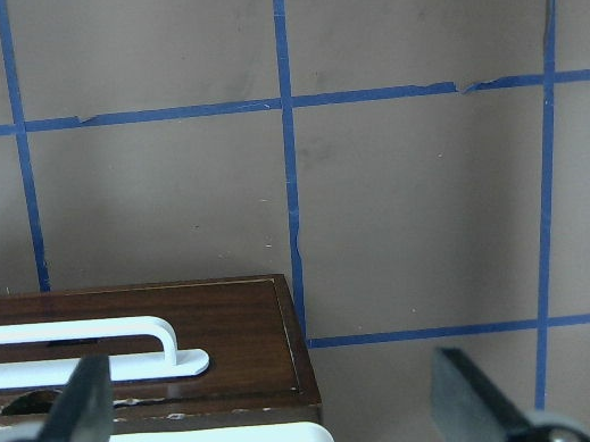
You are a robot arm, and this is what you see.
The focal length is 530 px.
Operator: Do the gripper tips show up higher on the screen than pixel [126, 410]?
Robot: yes
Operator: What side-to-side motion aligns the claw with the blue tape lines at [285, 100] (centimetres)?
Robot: 4 cm to the right
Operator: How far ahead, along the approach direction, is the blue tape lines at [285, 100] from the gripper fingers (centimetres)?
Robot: 33 cm
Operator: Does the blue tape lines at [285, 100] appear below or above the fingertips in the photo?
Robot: above
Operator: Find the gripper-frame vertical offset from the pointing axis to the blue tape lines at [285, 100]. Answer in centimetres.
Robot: 9 cm up
